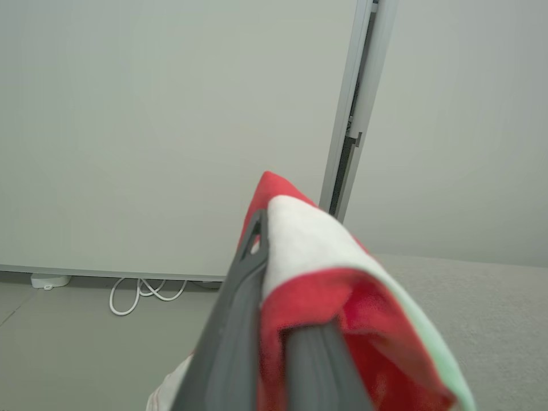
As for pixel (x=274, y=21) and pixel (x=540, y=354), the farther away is pixel (x=274, y=21).
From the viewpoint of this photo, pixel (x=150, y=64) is 21 in away.
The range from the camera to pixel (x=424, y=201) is 28 in.
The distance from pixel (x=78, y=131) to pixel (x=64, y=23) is 8 in.
